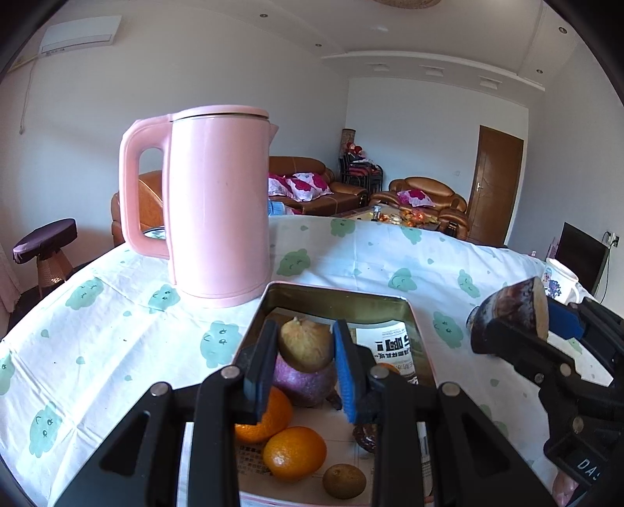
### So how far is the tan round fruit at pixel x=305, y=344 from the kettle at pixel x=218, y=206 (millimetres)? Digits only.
186

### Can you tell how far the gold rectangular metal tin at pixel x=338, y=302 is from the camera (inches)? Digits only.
9.9

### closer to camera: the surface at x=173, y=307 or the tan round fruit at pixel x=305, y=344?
tan round fruit at pixel x=305, y=344

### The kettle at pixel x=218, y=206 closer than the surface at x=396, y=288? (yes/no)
yes

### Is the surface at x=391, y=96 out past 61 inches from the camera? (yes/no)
yes

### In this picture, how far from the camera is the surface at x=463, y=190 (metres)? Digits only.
3.341

